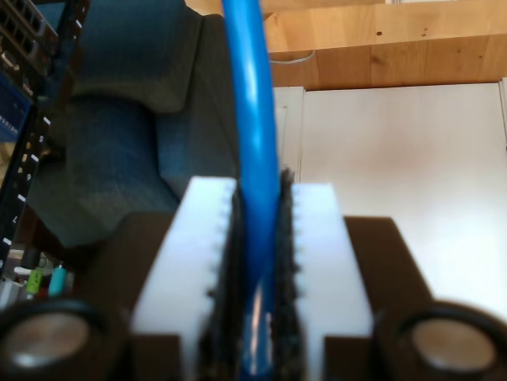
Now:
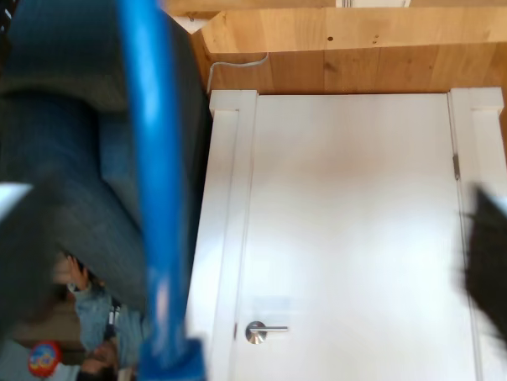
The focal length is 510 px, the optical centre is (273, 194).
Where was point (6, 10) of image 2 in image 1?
[77, 20]
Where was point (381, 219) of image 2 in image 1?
[432, 212]
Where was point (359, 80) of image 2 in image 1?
[407, 72]
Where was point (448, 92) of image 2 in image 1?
[500, 81]
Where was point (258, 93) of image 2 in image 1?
[305, 89]
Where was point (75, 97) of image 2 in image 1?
[133, 99]
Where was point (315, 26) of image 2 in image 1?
[364, 22]
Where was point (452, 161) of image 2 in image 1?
[505, 152]
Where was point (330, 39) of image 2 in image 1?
[379, 33]
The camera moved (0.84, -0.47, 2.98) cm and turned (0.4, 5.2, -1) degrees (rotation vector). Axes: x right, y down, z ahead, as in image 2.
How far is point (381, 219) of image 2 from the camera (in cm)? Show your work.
Same point in image 1: (432, 212)
Lens distortion: small
With the camera's turn undone = (432, 212) rotated by (-0.4, -5.2, 1) degrees = (382, 217)
Shift in y = 217 - 219 = -2 px, too small to triangulate
Depth ~ 186.3 cm
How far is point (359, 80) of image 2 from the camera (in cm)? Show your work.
Same point in image 1: (407, 72)
Lens distortion: small
With the camera's turn undone = (407, 72) rotated by (-0.4, -5.2, 1) degrees = (360, 80)
Shift in x = 360 - 359 = 1 px, too small to triangulate
Depth ~ 207.1 cm
